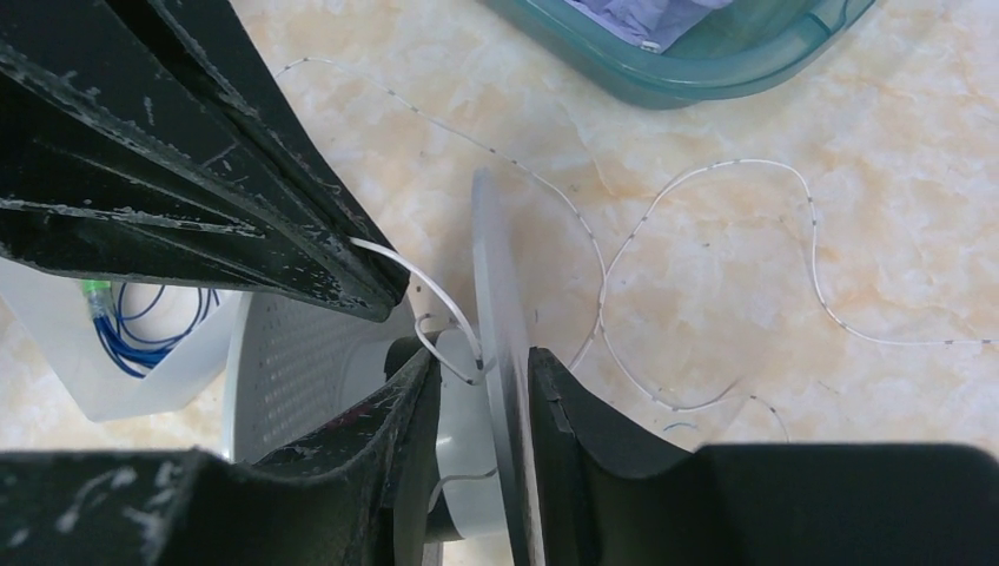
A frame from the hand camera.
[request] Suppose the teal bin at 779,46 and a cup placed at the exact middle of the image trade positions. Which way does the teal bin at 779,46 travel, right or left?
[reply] Left
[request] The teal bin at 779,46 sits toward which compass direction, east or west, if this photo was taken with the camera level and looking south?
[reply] West
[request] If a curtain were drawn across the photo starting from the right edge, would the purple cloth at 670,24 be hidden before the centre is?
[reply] Yes
